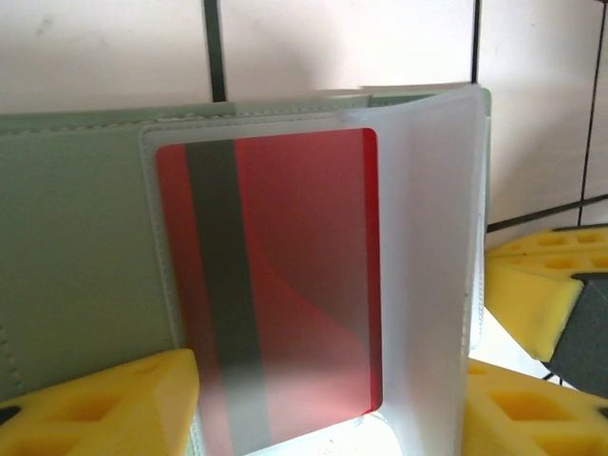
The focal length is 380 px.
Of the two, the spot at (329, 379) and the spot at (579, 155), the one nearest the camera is the spot at (329, 379).
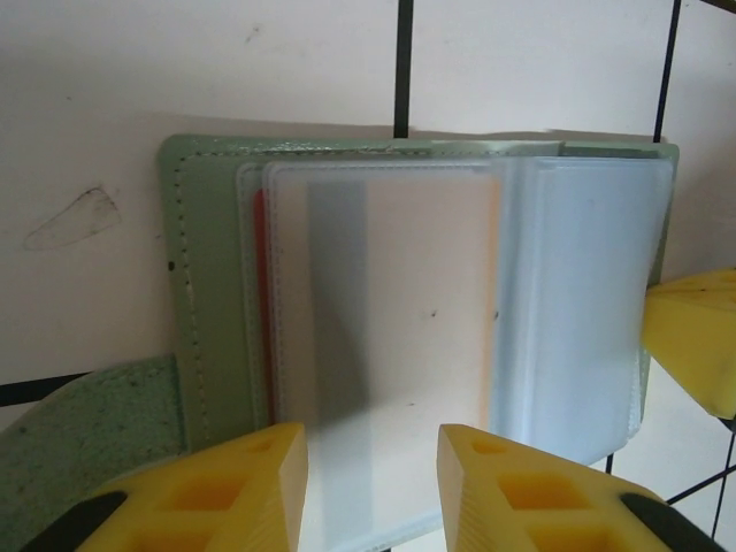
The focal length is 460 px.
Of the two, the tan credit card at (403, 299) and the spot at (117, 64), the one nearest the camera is the spot at (117, 64).
